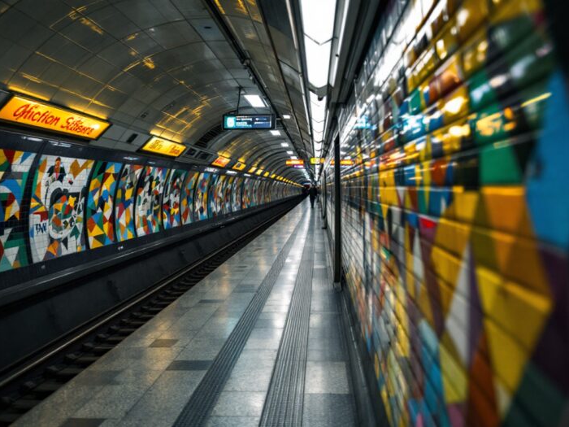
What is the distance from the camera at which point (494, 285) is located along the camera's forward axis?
918 mm

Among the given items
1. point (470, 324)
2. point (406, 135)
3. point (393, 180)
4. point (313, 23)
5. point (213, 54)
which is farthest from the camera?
point (213, 54)

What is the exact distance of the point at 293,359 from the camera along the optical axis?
14.8ft

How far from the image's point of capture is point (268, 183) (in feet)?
112

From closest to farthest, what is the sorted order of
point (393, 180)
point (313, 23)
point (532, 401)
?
point (532, 401) → point (393, 180) → point (313, 23)

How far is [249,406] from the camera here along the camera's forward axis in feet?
11.4

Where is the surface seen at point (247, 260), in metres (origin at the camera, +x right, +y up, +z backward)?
(-1.14, -1.46, -11.36)

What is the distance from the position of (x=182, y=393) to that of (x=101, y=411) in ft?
2.49

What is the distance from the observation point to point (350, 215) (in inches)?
200

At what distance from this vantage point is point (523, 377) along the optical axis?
31.3 inches

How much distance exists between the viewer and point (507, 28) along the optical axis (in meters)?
0.83

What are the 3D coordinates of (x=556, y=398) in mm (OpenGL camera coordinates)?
(503, -343, -680)

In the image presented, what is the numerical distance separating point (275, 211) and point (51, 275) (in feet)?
111

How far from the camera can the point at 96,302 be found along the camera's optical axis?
779 centimetres

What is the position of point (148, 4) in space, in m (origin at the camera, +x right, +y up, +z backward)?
(-1.96, 3.01, -5.28)

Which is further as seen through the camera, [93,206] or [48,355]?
[93,206]

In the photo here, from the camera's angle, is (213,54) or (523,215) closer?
(523,215)

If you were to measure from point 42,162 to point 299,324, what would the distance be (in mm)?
5342

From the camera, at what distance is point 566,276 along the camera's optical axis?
641mm

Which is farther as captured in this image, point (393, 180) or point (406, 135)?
point (393, 180)

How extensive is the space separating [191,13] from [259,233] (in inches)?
602

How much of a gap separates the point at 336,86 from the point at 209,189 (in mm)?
12820

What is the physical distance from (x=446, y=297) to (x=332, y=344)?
3870 mm
